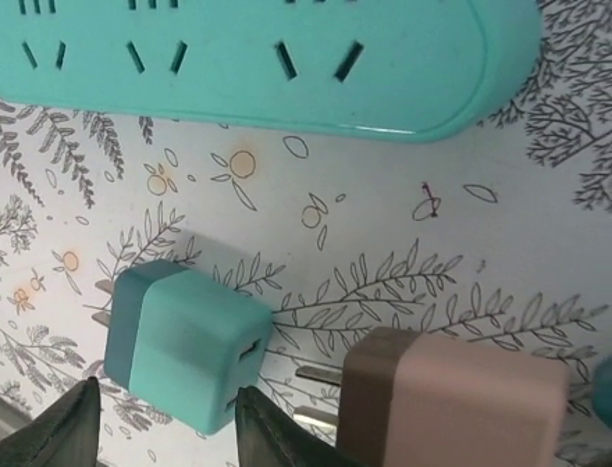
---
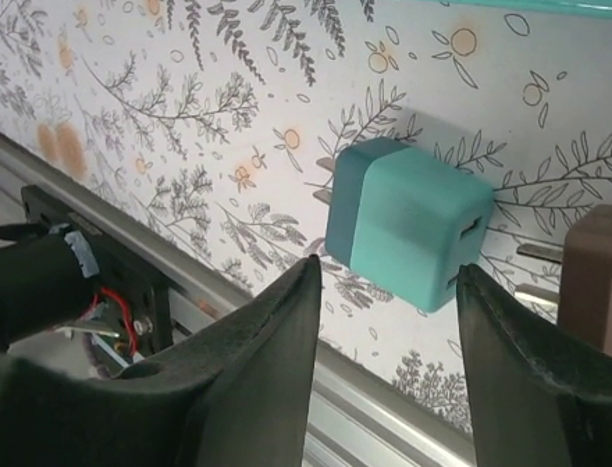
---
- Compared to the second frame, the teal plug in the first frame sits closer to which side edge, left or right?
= left
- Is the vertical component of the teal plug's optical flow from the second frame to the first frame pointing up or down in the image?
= down
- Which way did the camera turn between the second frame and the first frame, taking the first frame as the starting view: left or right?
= left
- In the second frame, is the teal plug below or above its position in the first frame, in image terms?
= above
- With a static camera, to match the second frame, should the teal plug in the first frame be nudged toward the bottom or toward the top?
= toward the top
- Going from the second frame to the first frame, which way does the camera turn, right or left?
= right
